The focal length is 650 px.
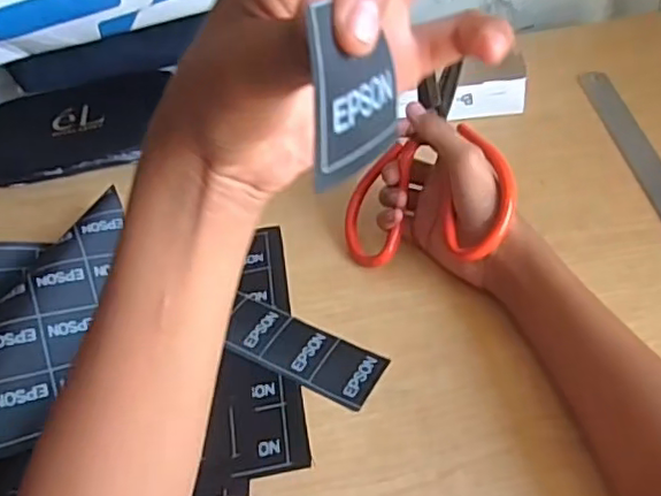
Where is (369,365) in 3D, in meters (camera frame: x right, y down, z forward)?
(0.026, 0.075, 0.435)

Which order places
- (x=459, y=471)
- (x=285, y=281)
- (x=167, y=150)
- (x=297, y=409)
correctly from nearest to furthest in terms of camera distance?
(x=167, y=150)
(x=459, y=471)
(x=297, y=409)
(x=285, y=281)

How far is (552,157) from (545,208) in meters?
0.069

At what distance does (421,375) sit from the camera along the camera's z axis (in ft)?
1.393

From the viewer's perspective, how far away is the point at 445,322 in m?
0.447

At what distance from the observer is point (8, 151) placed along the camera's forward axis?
2.049ft

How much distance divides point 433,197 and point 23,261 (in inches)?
12.74

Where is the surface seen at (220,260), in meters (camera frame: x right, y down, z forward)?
(-0.044, 0.004, 0.264)

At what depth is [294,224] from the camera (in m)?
0.539

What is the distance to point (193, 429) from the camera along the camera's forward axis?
0.282m

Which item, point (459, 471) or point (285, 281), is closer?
point (459, 471)

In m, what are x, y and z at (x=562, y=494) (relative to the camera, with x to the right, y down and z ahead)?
(0.124, 0.130, 0.360)

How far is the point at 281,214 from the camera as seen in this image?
55.4 centimetres

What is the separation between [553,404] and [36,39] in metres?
0.529

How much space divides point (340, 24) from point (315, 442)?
0.999 ft

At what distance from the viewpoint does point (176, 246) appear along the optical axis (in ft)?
0.831

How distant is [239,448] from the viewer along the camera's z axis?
1.327 ft

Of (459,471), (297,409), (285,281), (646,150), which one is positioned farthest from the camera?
(646,150)

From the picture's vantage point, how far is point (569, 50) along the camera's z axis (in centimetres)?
68.9

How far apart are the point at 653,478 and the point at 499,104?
371 millimetres

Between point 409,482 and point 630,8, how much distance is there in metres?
0.690

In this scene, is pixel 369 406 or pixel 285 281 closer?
pixel 369 406

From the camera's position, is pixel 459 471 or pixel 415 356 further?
pixel 415 356
